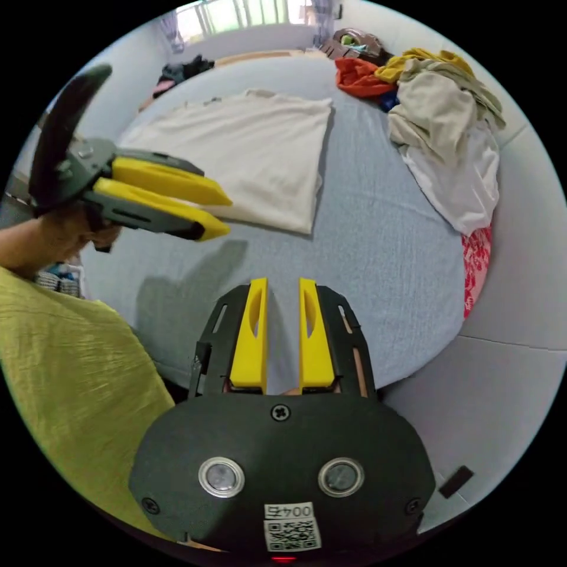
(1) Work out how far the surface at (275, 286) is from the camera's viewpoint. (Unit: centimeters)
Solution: Somewhere near 26.4 centimeters.
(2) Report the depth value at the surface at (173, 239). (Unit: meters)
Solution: 0.274 meters or so.
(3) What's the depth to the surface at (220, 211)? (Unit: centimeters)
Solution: Depth: 26.1 centimeters.
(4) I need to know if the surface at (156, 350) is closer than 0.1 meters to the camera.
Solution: no
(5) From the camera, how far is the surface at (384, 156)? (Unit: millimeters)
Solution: That's 277 millimeters.
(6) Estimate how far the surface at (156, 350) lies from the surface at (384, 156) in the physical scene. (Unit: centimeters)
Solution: I'd say 66.5 centimeters.
